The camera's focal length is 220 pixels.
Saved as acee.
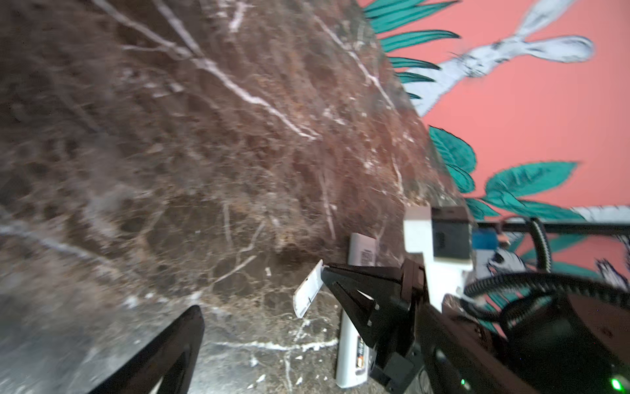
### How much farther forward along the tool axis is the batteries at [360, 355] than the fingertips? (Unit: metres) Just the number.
0.110

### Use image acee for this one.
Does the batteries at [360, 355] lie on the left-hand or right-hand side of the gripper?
right

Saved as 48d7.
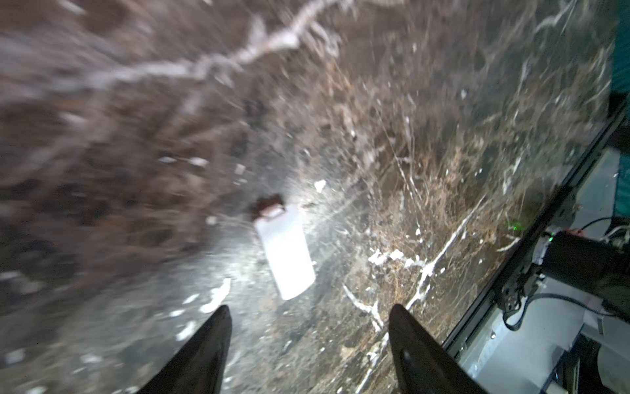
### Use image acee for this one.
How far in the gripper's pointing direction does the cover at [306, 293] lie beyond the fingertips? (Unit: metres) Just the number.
0.089

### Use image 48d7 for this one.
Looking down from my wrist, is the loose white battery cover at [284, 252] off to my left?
Yes

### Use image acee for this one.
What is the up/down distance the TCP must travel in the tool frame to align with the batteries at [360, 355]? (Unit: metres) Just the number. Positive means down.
0.231

